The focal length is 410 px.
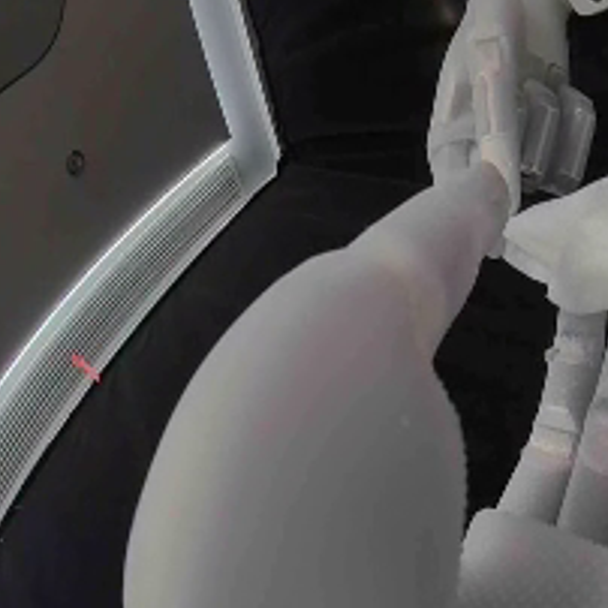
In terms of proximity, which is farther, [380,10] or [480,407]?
[380,10]

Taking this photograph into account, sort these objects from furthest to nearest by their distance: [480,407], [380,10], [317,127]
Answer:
[317,127], [380,10], [480,407]

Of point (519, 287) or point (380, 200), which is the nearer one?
point (519, 287)

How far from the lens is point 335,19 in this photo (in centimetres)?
133.0

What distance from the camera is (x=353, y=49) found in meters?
1.345

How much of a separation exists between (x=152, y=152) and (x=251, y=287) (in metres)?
0.552

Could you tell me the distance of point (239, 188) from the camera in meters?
1.710

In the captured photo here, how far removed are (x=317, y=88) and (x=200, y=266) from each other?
68.9cm

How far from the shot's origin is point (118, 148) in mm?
1345

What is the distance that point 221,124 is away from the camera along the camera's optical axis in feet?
5.262

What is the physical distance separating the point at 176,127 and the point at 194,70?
7.17 inches

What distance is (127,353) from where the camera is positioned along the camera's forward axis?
1.420 meters

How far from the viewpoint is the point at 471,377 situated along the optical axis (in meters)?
0.777

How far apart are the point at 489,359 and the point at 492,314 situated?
0.351 ft

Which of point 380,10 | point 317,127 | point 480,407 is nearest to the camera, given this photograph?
point 480,407

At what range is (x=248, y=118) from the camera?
1676 mm

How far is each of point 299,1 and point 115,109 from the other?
0.696m

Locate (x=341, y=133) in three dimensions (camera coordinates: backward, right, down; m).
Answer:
(-1.578, 0.126, -0.534)

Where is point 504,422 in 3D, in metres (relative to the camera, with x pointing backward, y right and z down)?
(-0.686, 0.367, 0.182)

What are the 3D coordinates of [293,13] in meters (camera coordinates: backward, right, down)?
(-1.434, -0.094, -0.859)

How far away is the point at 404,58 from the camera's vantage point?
123.5 centimetres

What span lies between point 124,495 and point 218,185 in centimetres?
97.8

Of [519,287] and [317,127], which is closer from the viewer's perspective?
[519,287]
